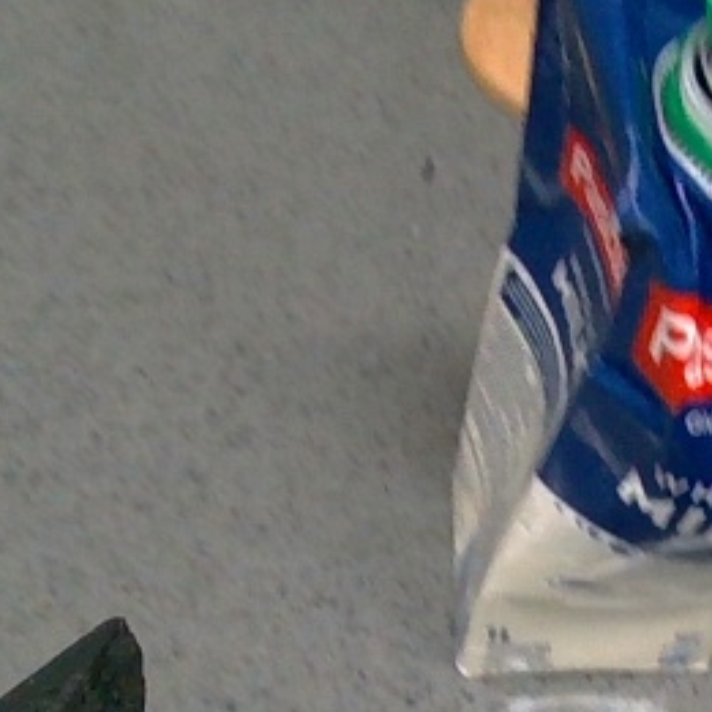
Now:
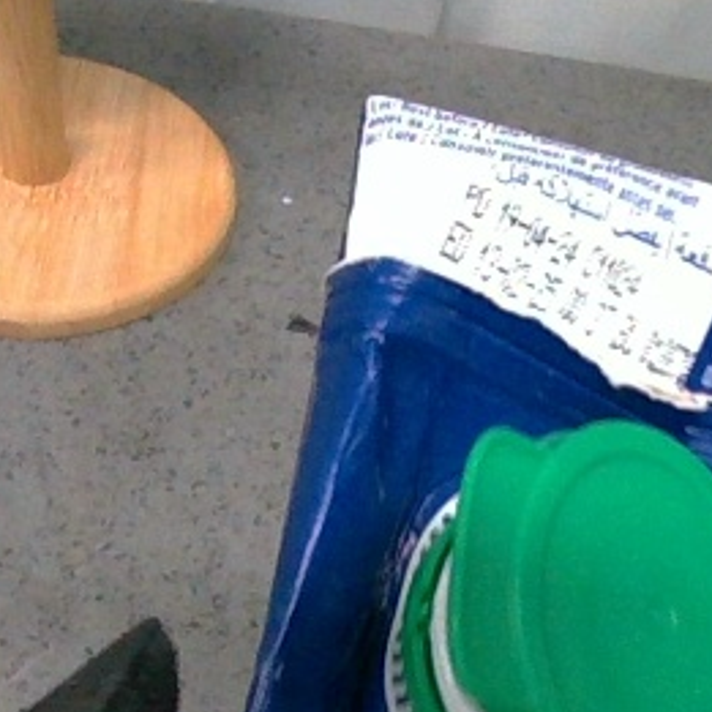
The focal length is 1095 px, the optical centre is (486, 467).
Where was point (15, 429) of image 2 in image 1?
hidden
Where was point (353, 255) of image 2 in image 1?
moved
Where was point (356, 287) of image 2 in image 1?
moved
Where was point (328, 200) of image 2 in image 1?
out of view
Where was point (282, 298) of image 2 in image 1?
out of view
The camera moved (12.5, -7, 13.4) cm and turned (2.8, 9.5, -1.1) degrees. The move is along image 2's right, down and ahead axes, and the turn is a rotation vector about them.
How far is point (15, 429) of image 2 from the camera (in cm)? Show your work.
Match in image 1: hidden, so can't triangulate
Depth ≈ 30.6 cm
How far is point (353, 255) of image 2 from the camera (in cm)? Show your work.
Match in image 1: it moved, so can't triangulate
Depth ≈ 9.2 cm
